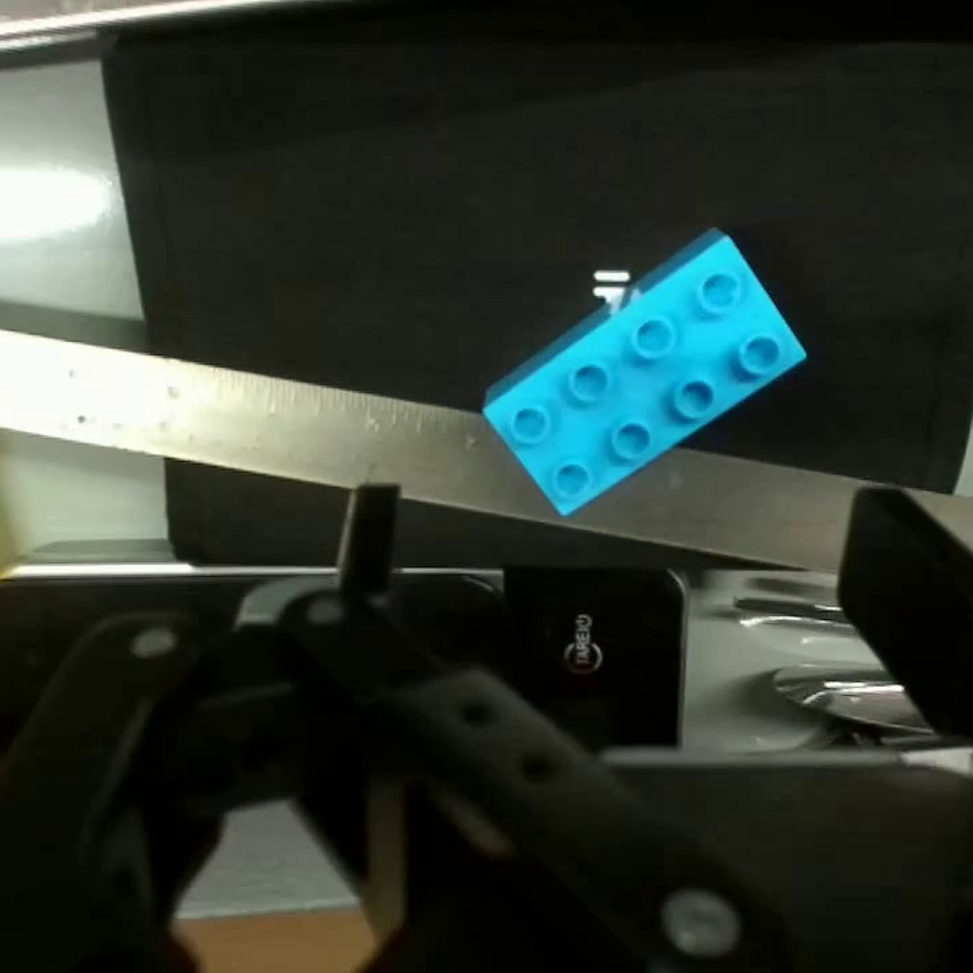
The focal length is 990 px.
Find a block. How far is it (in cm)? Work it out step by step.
Pixel: (643, 370)
Edge pixels: (515, 457), (765, 290)
Span in pixels = sqrt((765 - 515)^2 + (457 - 290)^2) = 301 px
Real span: about 6.9 cm
Depth = focal length * real span / span in pixels = 990 * 6.9 / 301 = 22.7 cm
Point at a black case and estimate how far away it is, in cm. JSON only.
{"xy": [365, 231], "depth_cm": 23.9}
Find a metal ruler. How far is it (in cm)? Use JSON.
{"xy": [260, 419], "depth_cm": 24.6}
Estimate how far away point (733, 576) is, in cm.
29.0
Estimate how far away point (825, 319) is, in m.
0.243
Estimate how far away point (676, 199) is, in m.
0.233
